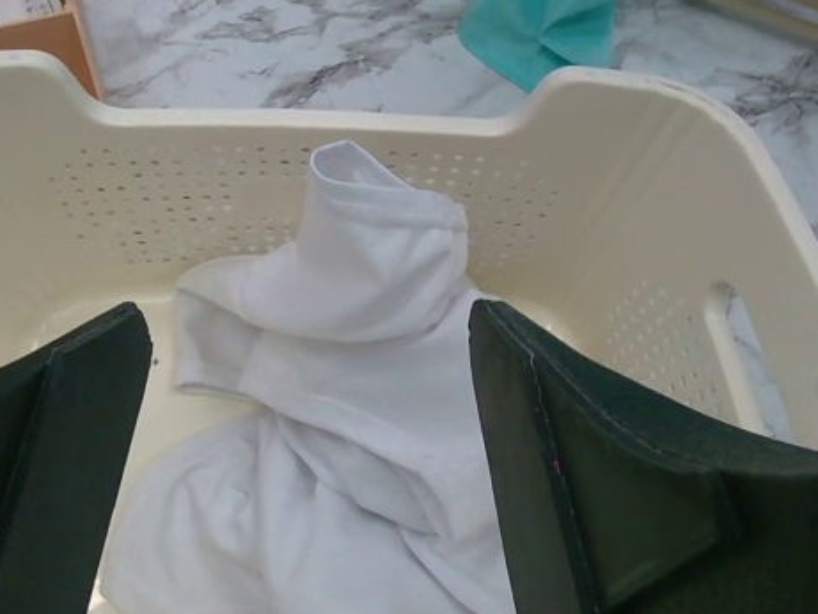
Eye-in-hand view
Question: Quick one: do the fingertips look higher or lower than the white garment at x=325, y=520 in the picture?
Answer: Higher

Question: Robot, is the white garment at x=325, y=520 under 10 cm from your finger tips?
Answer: No

